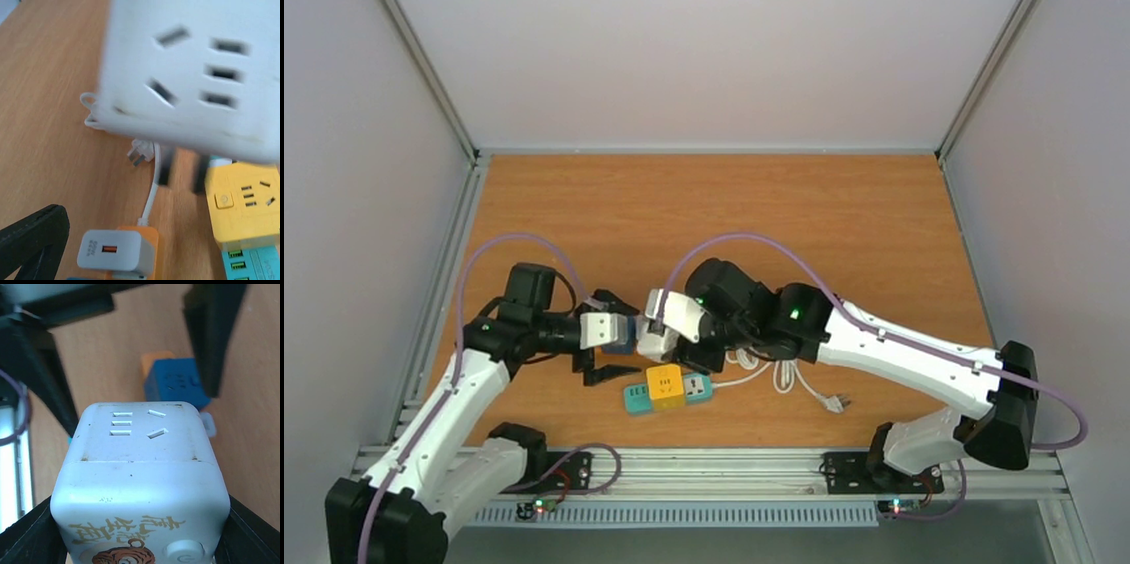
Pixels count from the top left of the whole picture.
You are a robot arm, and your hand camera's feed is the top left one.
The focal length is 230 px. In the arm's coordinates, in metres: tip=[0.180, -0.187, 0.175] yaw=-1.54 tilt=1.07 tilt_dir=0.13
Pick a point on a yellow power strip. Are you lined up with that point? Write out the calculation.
Yellow power strip: at (247, 202)
Spot straight below the gripper: (204, 264)
Offset right in the picture ≈ 0.042 m
Offset up in the picture ≈ 0.032 m
Picture right, in the arm's axes = (cos(yaw), sin(yaw)) = (cos(-1.54), sin(-1.54)) = (0.031, -1.000)
Picture up, in the arm's axes = (-sin(yaw), cos(yaw)) = (1.000, 0.031)
Move = offset right × picture right + offset up × picture up = 0.042 × (0.031, -1.000) + 0.032 × (1.000, 0.031) = (0.033, -0.041) m
Goal = tip + move = (0.180, -0.187) + (0.033, -0.041) = (0.213, -0.228) m
Length of the move = √(0.033² + (-0.041)²) = 0.053 m
Lined up (within 0.02 m)? 0.053 ≥ 0.02, so no
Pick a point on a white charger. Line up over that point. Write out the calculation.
White charger: at (111, 252)
Spot straight below the gripper: (204, 264)
Offset right in the picture ≈ -0.066 m
Offset up in the picture ≈ 0.000 m
Picture right, in the arm's axes = (cos(yaw), sin(yaw)) = (cos(-1.54), sin(-1.54)) = (0.031, -1.000)
Picture up, in the arm's axes = (-sin(yaw), cos(yaw)) = (1.000, 0.031)
Move = offset right × picture right + offset up × picture up = -0.066 × (0.031, -1.000) + 0.000 × (1.000, 0.031) = (-0.002, 0.066) m
Goal = tip + move = (0.180, -0.187) + (-0.002, 0.066) = (0.178, -0.121) m
Length of the move = √((-0.002)² + 0.066²) = 0.066 m
Lined up already (within 0.02 m)? 0.066 ≥ 0.02, so no
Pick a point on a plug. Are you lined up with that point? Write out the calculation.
Plug: at (137, 156)
Spot straight below the gripper: (204, 264)
Offset right in the picture ≈ -0.080 m
Offset up in the picture ≈ 0.127 m
Picture right, in the arm's axes = (cos(yaw), sin(yaw)) = (cos(-1.54), sin(-1.54)) = (0.031, -1.000)
Picture up, in the arm's axes = (-sin(yaw), cos(yaw)) = (1.000, 0.031)
Move = offset right × picture right + offset up × picture up = -0.080 × (0.031, -1.000) + 0.127 × (1.000, 0.031) = (0.125, 0.084) m
Goal = tip + move = (0.180, -0.187) + (0.125, 0.084) = (0.305, -0.103) m
Length of the move = √(0.125² + 0.084²) = 0.151 m
Lined up (within 0.02 m)? 0.151 ≥ 0.02, so no
